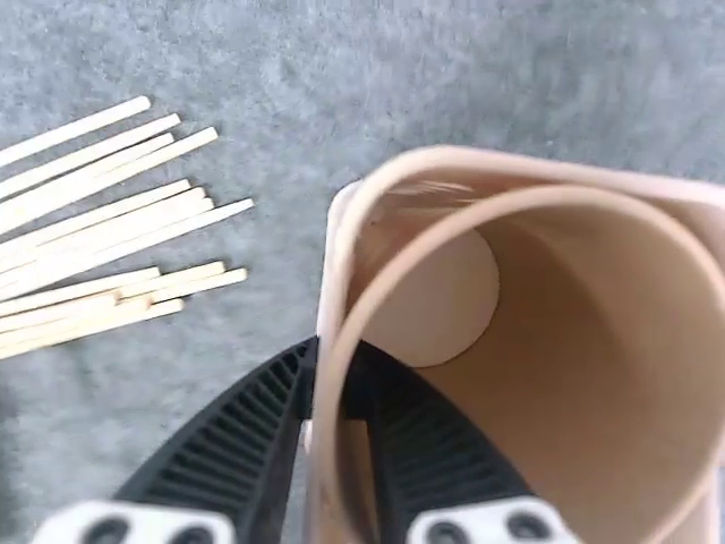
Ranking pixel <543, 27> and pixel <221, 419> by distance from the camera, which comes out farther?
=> Pixel <543, 27> is deeper.
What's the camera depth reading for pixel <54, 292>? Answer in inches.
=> The depth is 9.2 inches.
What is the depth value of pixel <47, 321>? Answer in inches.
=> 9.3 inches.
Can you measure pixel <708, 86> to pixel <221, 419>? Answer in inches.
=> Around 10.8 inches, point to point.
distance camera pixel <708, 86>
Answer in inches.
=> 9.8 inches from the camera.
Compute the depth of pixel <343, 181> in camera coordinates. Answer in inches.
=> Pixel <343, 181> sits about 9.5 inches away.
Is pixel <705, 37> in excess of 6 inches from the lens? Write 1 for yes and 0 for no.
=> 1
